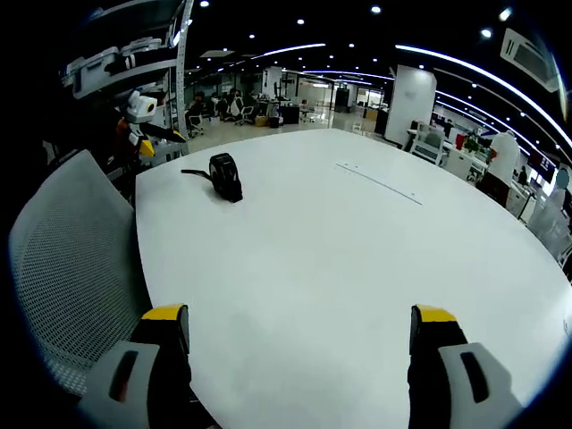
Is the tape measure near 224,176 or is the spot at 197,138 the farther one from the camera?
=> the spot at 197,138
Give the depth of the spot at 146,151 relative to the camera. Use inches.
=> 11.7 inches
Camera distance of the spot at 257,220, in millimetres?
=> 346 millimetres
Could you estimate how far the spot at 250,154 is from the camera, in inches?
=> 25.2 inches
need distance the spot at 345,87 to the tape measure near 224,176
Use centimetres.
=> 697.1 centimetres
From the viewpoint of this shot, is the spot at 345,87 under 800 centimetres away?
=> yes
